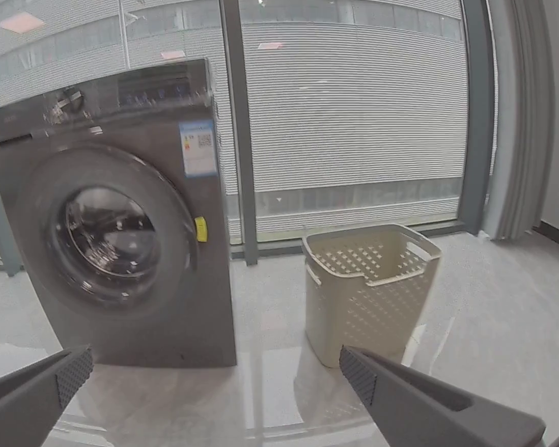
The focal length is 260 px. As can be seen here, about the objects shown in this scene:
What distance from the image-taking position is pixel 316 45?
1.114 metres

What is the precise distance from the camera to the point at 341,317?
2.258 ft

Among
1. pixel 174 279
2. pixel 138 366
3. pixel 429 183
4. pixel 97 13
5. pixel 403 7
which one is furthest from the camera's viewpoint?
pixel 429 183

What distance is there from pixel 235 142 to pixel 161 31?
0.654 m

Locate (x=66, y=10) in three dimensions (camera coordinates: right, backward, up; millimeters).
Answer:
(-970, -786, 1079)

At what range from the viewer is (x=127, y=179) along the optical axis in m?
0.493

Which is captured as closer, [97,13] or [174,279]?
[174,279]

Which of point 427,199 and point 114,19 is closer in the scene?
point 114,19

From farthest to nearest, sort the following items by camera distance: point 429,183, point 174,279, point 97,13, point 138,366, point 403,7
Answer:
point 429,183 → point 403,7 → point 97,13 → point 138,366 → point 174,279

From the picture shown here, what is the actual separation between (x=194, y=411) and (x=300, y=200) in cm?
106.7

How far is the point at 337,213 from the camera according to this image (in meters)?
1.489

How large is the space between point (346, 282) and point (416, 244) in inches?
14.14

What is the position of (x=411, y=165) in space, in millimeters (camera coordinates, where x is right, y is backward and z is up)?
(764, -1481, 320)

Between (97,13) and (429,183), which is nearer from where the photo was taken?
(97,13)

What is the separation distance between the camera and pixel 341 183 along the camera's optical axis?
1417mm

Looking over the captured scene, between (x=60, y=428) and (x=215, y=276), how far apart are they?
2.072 feet

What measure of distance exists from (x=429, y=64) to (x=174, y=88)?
4.855 feet

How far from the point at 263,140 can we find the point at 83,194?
0.890 metres

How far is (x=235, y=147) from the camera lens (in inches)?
45.17

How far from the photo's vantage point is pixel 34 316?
0.813 metres

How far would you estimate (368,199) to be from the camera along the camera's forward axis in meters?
1.501

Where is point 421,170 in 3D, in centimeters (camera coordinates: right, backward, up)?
(84.8, -151.2, 30.1)

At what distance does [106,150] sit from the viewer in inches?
17.98
